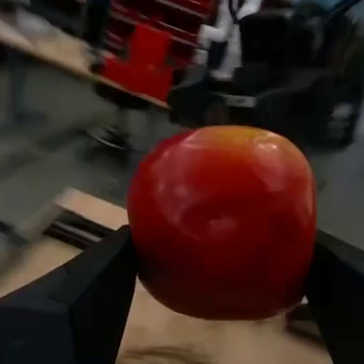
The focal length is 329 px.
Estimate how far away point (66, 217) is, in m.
0.743
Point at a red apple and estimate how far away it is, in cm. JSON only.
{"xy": [221, 220], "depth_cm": 7.8}
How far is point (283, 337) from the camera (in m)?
0.645
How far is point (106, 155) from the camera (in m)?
3.025
